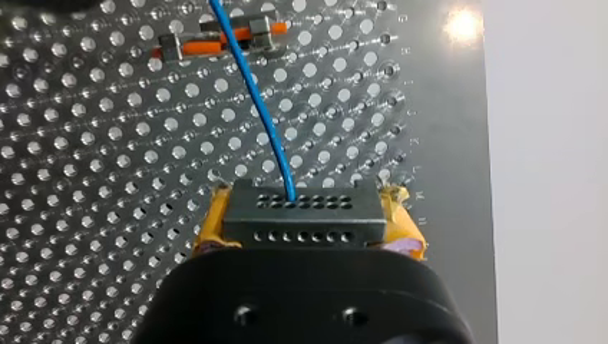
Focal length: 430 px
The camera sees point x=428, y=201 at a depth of 34cm.
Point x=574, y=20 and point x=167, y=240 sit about 34cm from each other.
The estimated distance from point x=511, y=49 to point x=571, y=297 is 23cm.
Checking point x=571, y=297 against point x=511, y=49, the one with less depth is point x=511, y=49.
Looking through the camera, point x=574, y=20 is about 31cm away.
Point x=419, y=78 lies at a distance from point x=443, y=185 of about 9cm.
